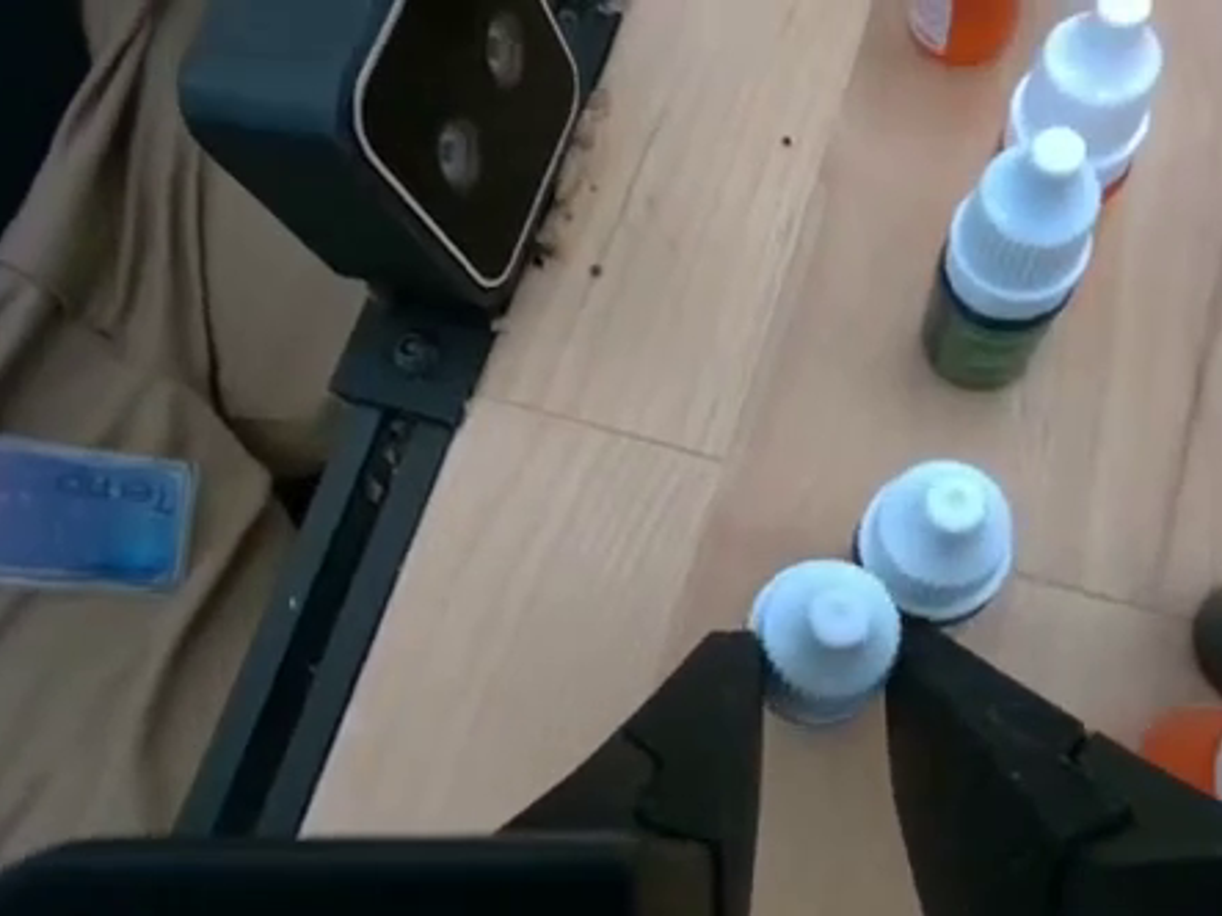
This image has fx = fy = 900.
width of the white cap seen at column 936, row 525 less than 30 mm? Yes.
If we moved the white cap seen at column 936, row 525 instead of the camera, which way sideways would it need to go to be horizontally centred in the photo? Left.
